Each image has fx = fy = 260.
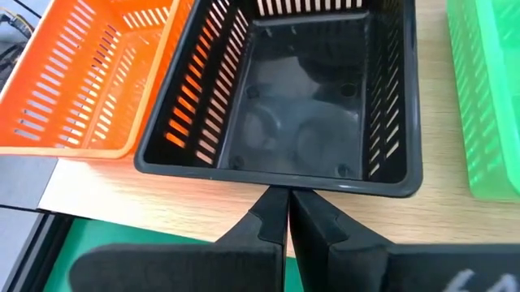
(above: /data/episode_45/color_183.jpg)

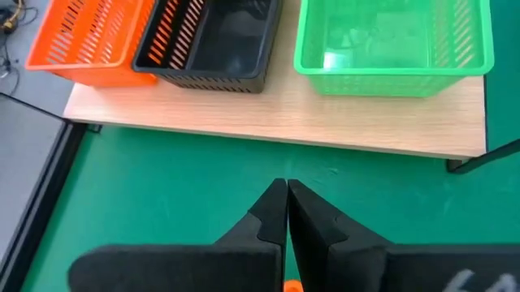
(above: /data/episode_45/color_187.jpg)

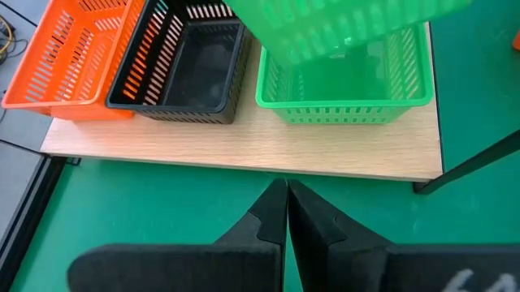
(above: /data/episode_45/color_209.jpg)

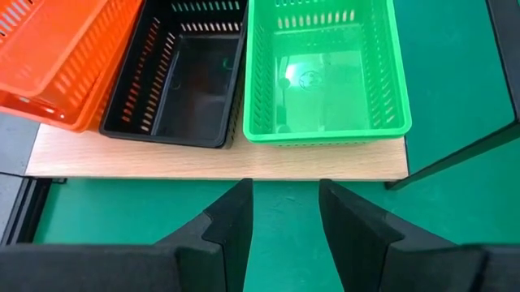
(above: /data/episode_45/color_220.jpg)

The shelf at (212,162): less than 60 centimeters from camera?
yes
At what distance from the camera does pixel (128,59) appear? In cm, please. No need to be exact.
25 centimeters
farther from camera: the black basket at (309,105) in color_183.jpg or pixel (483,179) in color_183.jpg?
the black basket at (309,105) in color_183.jpg
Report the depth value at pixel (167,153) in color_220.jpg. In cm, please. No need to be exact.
27 centimeters
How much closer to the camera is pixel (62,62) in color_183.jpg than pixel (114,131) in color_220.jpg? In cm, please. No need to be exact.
4 centimeters
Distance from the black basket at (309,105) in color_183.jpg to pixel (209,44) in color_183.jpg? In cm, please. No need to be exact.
7 centimeters
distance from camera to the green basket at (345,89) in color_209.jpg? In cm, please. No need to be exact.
23 centimeters
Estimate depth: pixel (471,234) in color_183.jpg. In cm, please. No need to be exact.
12 centimeters
